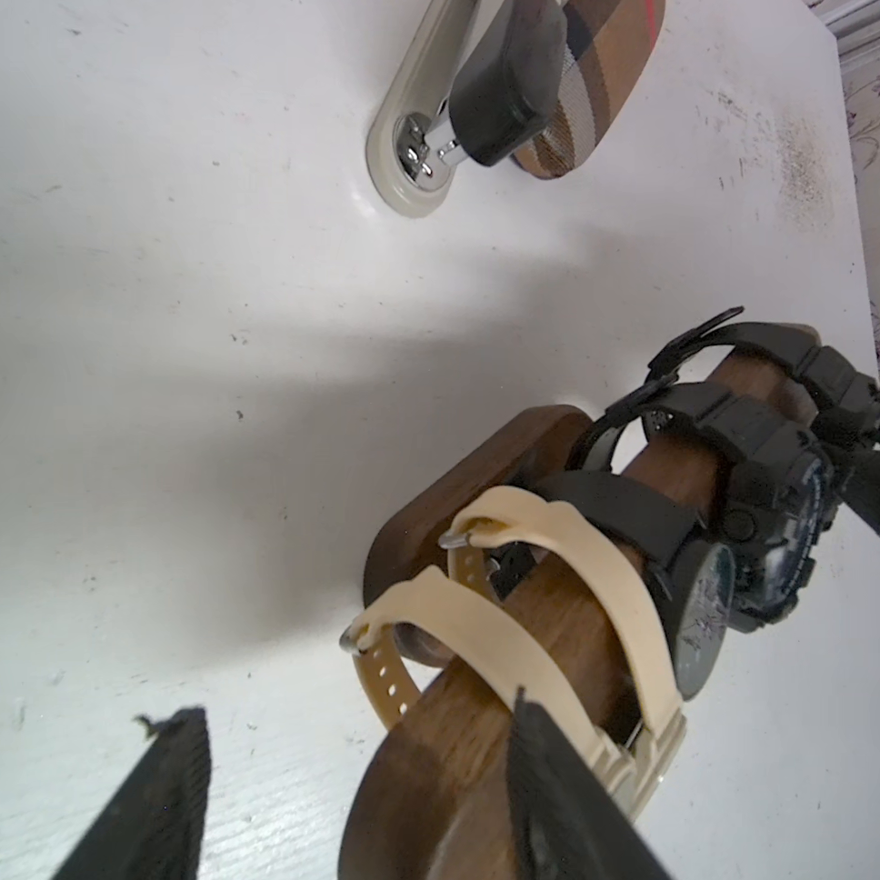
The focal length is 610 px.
> Which way, and how far, should the hand shift sideways to be centered on the black watch near (692,563)?
3.2 inches to the right
> Please say distance from gripper finger tip until the stapler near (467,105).
6.7 inches
> How much further along its pointing direction must the tool tip go to reach the level of the black watch near (692,563)?
2.2 inches
